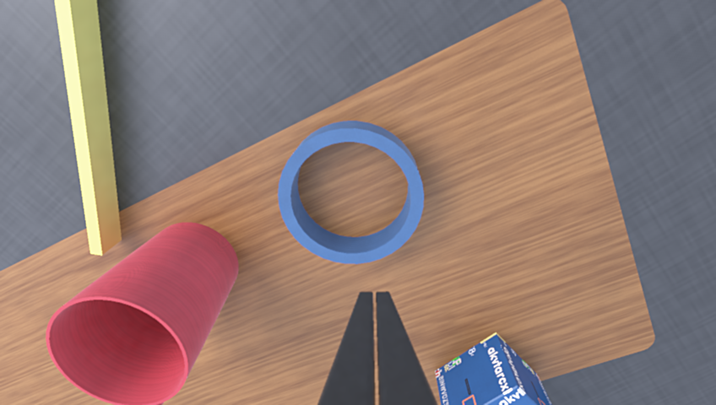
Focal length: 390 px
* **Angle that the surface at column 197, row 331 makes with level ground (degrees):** 88 deg
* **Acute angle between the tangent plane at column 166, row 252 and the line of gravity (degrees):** 3 deg
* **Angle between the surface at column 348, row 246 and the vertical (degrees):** 0 deg
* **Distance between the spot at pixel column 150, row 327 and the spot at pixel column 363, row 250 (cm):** 15.7 cm
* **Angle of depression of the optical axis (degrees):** 68 deg
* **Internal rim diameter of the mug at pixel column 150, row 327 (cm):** 7.2 cm
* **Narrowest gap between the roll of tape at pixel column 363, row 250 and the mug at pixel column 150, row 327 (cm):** 5.4 cm
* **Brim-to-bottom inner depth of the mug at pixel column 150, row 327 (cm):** 9.1 cm
